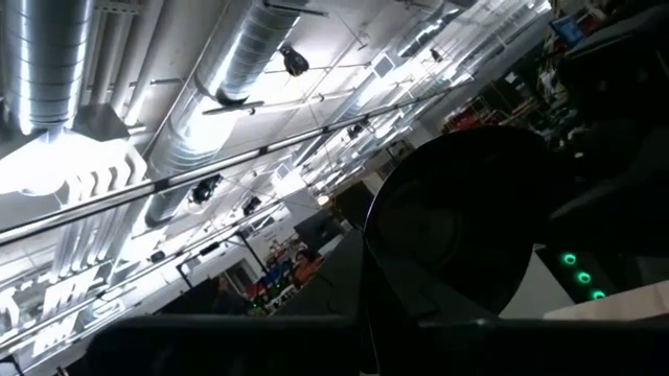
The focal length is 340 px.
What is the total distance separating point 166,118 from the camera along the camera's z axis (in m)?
3.038

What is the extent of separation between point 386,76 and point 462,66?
115.1 cm

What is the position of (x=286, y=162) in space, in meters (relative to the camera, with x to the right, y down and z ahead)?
(-0.734, -0.420, 5.011)

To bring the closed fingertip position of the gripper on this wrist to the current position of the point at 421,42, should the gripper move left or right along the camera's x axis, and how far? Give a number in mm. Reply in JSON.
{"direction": "right", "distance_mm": 1211}

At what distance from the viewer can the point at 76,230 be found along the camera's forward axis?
2.941 metres

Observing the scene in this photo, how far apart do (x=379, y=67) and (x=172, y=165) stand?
3.173m

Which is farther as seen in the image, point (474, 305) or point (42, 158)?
point (42, 158)

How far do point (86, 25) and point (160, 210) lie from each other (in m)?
2.615

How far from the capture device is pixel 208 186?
422.3 cm

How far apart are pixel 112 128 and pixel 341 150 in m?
3.316

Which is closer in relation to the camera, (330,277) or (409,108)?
(330,277)

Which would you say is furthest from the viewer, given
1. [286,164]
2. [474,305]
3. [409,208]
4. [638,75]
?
[286,164]

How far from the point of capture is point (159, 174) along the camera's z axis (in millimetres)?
3257

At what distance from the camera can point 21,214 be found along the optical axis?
232.7 cm

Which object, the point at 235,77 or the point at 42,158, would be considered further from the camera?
the point at 235,77

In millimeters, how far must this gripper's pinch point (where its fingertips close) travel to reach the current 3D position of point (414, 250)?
28

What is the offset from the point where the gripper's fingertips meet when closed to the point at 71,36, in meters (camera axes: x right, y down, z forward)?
(-1.114, -0.665, 1.283)

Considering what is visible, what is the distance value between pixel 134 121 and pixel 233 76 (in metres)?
0.950

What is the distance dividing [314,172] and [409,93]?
1.904 m

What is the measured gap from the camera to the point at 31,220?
2.066 meters

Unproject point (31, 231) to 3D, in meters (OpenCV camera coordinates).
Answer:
(-1.885, 0.251, 2.067)

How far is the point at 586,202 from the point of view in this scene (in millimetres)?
127

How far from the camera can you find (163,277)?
4313 millimetres

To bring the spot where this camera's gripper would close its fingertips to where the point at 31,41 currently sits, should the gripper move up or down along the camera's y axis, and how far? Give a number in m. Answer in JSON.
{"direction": "up", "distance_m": 0.617}

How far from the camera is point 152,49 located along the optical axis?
7.651 feet

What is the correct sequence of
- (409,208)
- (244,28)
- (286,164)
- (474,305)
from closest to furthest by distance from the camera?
1. (474,305)
2. (409,208)
3. (244,28)
4. (286,164)

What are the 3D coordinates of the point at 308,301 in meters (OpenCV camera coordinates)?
(-0.005, 0.020, 0.062)
